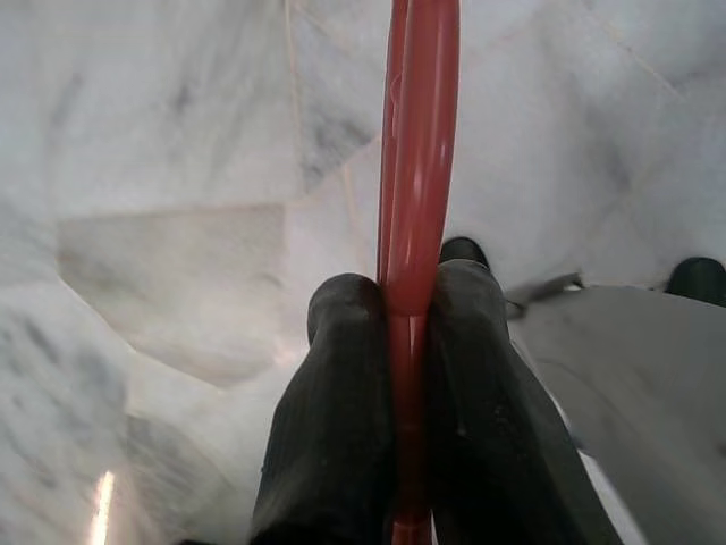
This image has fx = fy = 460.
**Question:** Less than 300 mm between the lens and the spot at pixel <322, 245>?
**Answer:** no

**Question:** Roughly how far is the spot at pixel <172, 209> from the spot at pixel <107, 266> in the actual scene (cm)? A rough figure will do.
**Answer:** The distance is about 13 cm.

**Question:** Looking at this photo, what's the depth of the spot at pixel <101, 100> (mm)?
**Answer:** I'd say 631 mm.

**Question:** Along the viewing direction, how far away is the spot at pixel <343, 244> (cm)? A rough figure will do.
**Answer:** Around 61 cm.

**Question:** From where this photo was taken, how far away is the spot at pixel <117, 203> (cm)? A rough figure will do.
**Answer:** About 65 cm from the camera.

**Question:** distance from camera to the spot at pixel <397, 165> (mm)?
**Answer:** Its depth is about 76 mm.

